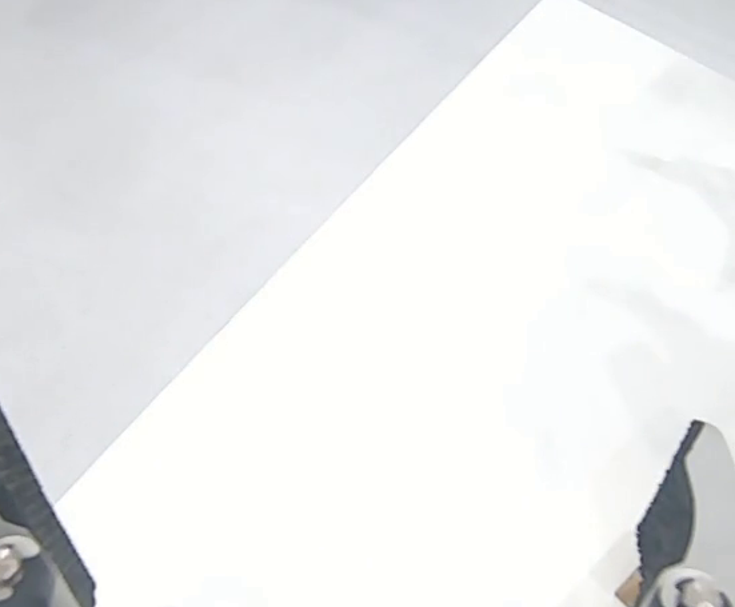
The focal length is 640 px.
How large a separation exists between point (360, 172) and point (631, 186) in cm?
94.4

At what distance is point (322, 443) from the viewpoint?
1.043 feet

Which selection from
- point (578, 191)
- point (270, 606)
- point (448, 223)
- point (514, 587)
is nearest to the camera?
point (270, 606)

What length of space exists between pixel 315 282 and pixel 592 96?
0.333m

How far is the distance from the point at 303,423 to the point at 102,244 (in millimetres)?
976

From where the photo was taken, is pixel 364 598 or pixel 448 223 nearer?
pixel 364 598

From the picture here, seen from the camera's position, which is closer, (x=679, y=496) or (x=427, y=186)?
(x=679, y=496)

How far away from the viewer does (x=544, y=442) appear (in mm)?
346

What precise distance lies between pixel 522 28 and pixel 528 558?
1.600ft

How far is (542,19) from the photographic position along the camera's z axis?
63.1 cm

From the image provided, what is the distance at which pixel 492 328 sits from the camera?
38.9 centimetres

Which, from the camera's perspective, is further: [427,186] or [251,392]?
[427,186]

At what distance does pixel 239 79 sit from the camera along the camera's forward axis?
5.052ft

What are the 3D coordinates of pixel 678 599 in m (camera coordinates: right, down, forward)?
(0.042, 0.039, 0.080)

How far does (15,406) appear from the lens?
94.6 cm

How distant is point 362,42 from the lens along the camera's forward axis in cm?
171.8

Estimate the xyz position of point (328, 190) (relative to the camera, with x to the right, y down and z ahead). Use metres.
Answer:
(-0.080, -0.230, 1.358)

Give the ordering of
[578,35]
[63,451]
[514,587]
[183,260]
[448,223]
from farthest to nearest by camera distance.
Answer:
1. [183,260]
2. [63,451]
3. [578,35]
4. [448,223]
5. [514,587]

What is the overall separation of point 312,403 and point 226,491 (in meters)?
0.066

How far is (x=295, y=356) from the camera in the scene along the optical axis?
0.347m

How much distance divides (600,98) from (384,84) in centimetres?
111.8

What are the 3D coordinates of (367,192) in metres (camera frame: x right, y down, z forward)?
(0.000, -0.072, 0.438)

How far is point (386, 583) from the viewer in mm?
279
